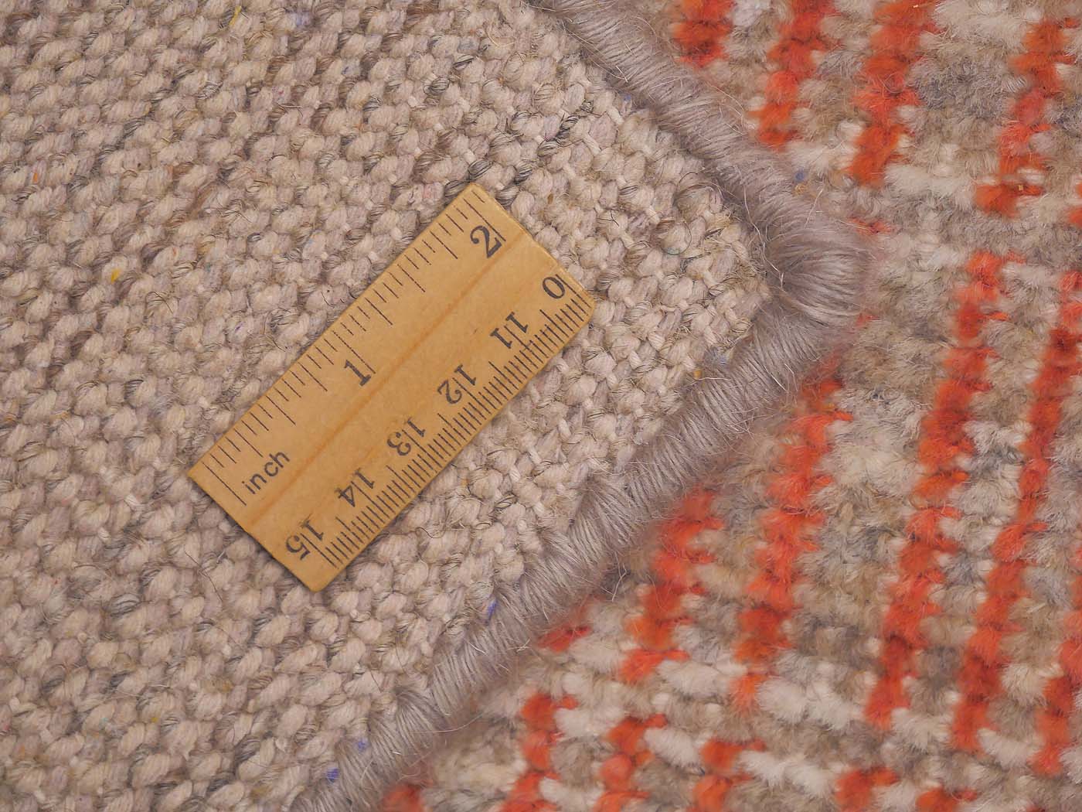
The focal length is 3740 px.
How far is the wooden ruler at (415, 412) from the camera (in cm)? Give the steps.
Endpoints: (539, 242), (250, 536)
Real size ≈ 5.7 cm
Apparent size = √((539 - 250)² + (536 - 242)²) = 412 px
Depth = focal length × real size / apparent size = 3740 × 5.7 / 412 = 51.7 cm
